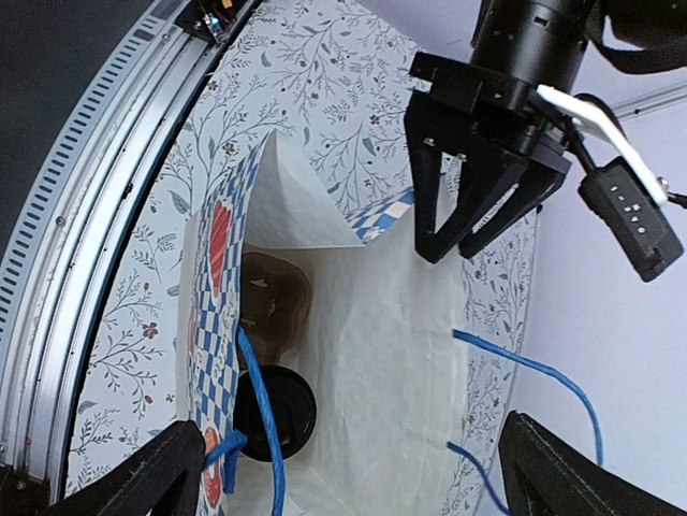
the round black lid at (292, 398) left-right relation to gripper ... left
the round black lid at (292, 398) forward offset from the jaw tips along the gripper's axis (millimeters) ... 151
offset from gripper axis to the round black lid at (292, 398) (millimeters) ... 45 to the left, 147 down
